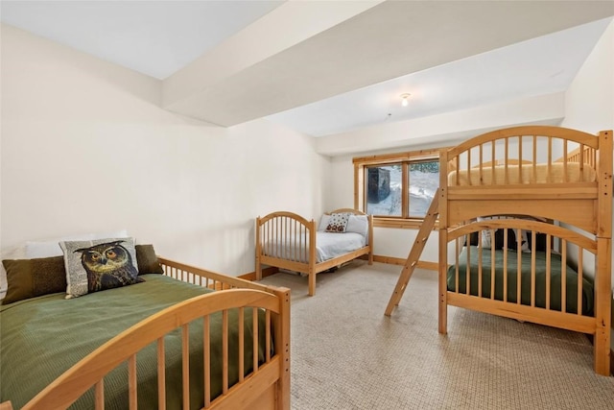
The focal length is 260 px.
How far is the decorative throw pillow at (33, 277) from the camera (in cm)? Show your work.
Opposite edges: (6, 279), (66, 279)
Real size ≈ 36.4 cm
Apparent size = 66 − 6 = 60 px
Depth = focal length × real size / apparent size = 260 × 36.4 / 60 = 157.7 cm
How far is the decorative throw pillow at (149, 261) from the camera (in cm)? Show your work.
Opposite edges: (149, 244), (149, 274)
Real size ≈ 23.1 cm
Apparent size = 274 − 244 = 30 px
Depth = focal length × real size / apparent size = 260 × 23.1 / 30 = 200.2 cm
